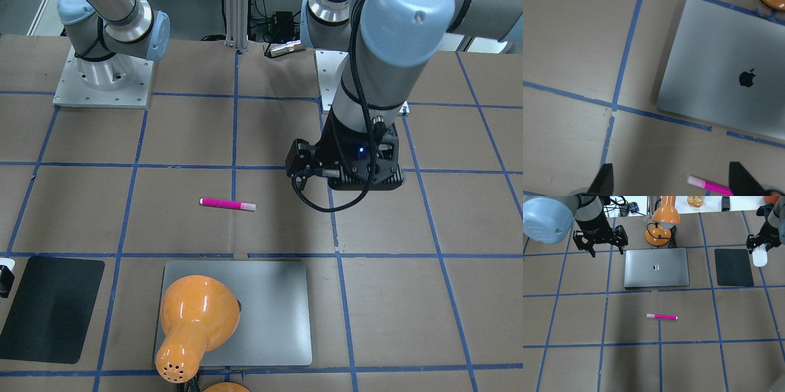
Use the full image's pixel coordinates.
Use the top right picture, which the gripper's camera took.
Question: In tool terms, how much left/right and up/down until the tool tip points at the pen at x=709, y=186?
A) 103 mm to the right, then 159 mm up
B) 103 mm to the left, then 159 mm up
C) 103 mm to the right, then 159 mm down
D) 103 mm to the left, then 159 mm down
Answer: C)

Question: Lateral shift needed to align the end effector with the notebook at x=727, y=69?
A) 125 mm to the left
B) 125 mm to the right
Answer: B)

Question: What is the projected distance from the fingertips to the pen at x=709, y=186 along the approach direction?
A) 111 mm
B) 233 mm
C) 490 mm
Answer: B)

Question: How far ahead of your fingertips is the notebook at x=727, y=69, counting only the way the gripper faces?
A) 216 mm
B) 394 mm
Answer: A)

